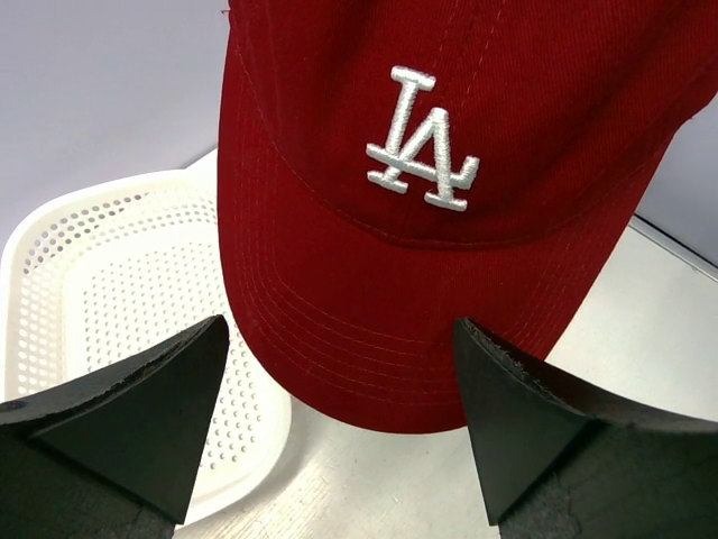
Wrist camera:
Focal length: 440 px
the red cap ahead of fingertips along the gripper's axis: 0.6 inches
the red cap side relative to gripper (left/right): Right
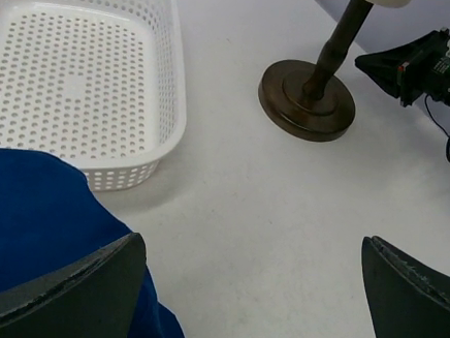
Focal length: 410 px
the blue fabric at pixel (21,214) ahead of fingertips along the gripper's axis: 0.9 inches
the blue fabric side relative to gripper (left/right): Left
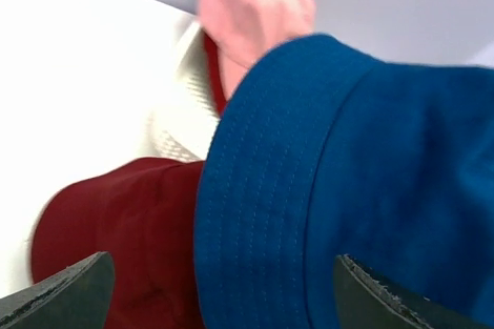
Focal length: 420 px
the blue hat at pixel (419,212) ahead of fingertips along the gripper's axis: 1.1 inches
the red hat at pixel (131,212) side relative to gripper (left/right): Left
